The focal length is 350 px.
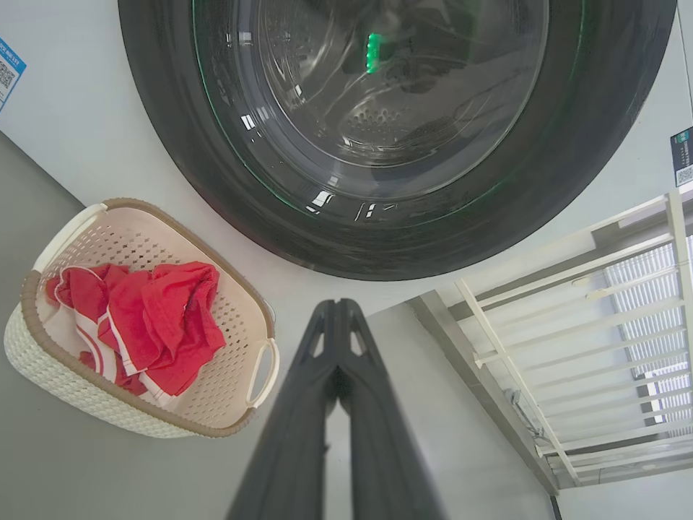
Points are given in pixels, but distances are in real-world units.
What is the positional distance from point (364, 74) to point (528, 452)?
2473 millimetres

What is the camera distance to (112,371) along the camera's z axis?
1.321 ft

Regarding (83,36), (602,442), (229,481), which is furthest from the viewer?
(602,442)

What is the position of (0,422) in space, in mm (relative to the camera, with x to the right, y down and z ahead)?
(-377, 176, 346)

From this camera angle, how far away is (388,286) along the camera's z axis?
0.536 meters

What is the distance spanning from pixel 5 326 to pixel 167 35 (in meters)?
0.381

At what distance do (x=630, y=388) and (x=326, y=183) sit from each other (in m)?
2.305

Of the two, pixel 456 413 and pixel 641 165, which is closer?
pixel 641 165

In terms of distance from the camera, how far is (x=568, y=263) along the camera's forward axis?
5.138 ft

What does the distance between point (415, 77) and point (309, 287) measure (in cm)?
32.3

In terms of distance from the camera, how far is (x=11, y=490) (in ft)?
1.072

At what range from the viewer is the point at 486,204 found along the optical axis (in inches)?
15.89

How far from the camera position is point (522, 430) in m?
2.103

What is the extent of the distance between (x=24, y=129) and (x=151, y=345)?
1.146ft

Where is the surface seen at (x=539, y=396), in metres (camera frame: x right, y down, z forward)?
(1.145, 0.806, 2.030)

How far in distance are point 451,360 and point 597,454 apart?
1398 mm

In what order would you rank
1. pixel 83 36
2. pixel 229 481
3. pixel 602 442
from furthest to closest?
pixel 602 442, pixel 229 481, pixel 83 36

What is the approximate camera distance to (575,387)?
6.418 feet

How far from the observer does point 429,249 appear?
0.439 m

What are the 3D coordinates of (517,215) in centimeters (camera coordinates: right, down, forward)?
(19.3, -4.9, 39.7)

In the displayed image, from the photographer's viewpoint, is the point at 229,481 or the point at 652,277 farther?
the point at 652,277

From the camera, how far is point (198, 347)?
17.80 inches

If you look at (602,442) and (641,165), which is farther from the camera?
(602,442)
